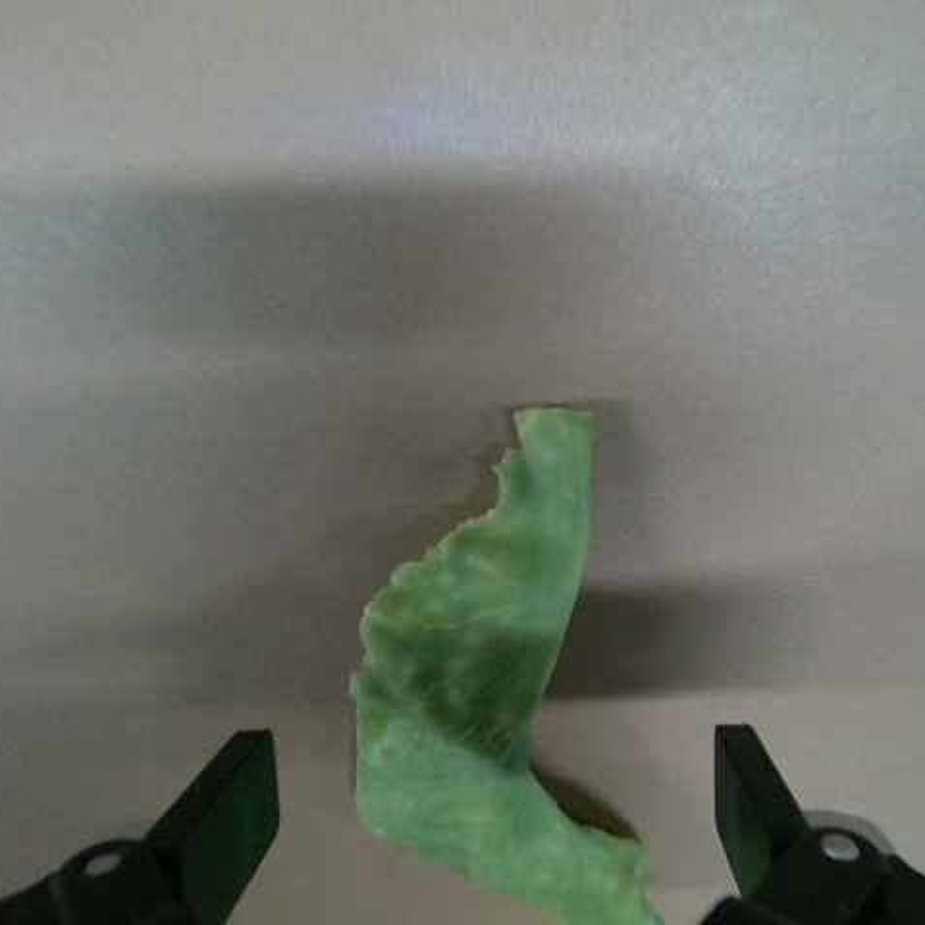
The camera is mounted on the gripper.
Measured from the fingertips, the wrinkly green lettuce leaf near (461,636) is 0.028m away.
